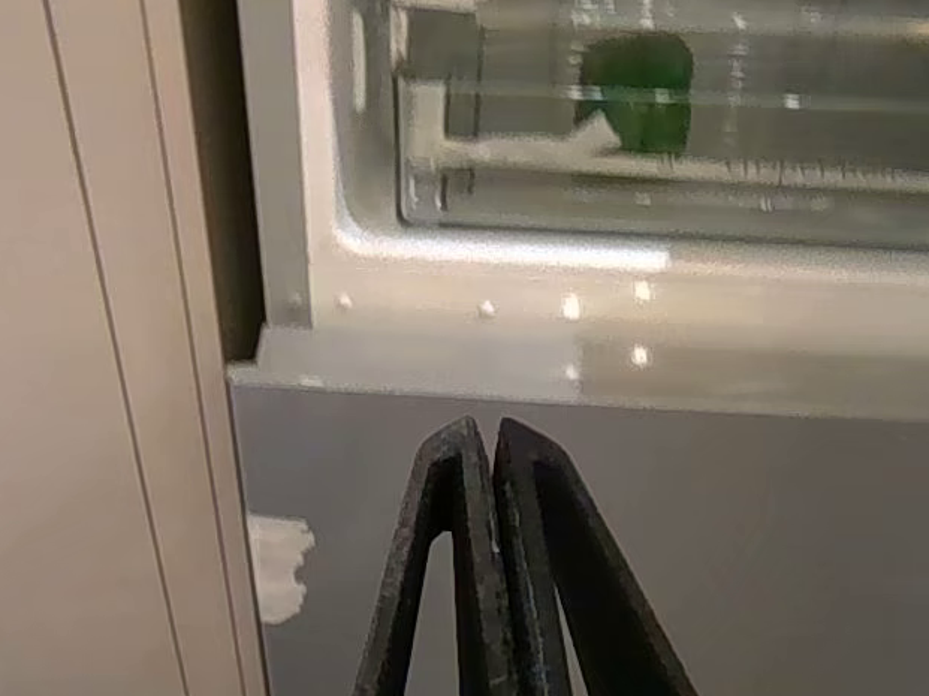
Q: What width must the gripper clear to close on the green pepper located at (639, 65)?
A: 6cm
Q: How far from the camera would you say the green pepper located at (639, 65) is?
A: 56cm
